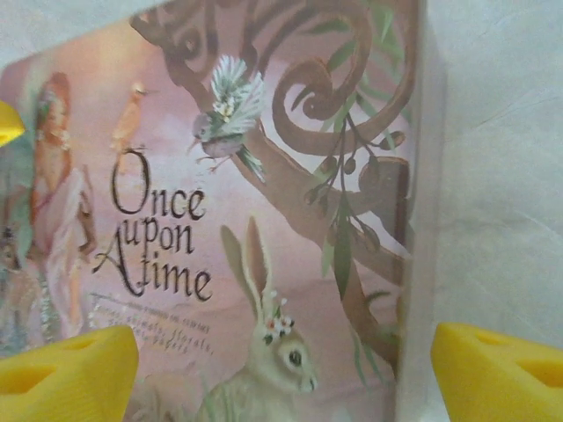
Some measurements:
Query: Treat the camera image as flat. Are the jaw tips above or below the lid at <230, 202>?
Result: The jaw tips appear below the lid at <230, 202> in the camera image.
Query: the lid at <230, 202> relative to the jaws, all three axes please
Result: 1.7 centimeters to the left, 2.5 centimeters up and 3.5 centimeters forward in the gripper frame.
